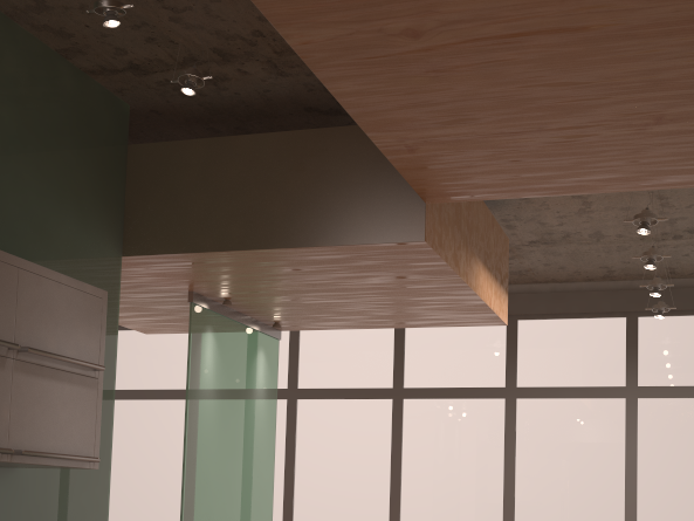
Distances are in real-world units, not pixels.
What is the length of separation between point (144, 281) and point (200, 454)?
106 centimetres

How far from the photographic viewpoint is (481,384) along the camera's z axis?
29.4 ft

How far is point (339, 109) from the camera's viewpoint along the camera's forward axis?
5370 millimetres

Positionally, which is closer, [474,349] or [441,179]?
[441,179]

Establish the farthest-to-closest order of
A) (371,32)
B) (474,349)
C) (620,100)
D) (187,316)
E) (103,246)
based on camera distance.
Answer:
(474,349) → (187,316) → (103,246) → (620,100) → (371,32)

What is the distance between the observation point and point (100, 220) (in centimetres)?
508

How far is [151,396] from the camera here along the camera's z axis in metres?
9.98

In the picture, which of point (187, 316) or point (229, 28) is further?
point (187, 316)

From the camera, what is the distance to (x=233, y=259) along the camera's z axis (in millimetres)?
5220

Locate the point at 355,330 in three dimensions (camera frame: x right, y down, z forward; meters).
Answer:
(0.07, 0.64, 9.47)

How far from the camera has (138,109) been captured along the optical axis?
18.0ft

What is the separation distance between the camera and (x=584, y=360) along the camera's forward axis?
874 cm

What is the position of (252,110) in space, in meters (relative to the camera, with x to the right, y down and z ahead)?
(-0.48, -0.75, 5.44)

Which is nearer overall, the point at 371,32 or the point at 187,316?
the point at 371,32

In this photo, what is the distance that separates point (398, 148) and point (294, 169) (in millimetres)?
1053

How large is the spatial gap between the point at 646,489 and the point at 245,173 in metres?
4.92

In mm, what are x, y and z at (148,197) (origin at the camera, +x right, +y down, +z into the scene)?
(-989, -306, 5278)

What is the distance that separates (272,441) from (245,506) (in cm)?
60

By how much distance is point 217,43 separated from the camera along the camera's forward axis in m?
4.71

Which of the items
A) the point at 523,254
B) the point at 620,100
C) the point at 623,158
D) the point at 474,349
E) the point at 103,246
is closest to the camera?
the point at 620,100

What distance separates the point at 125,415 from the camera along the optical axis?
10.0 m

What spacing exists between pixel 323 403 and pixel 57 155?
5052 millimetres

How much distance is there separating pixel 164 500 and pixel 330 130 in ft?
18.8
